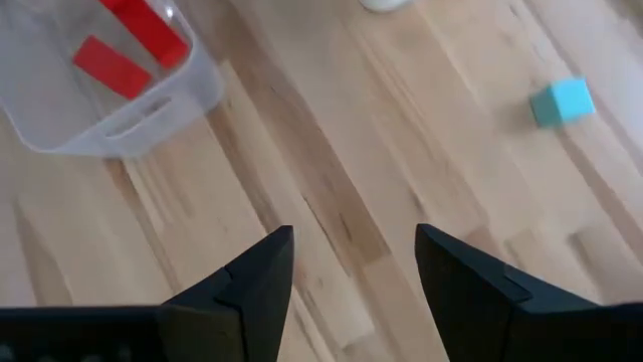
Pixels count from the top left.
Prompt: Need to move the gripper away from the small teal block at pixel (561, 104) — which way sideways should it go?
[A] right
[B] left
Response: [B]

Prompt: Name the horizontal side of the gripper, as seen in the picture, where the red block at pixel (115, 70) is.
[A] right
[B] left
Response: [B]

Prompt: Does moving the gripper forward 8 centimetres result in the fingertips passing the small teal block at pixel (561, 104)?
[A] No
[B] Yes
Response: [A]

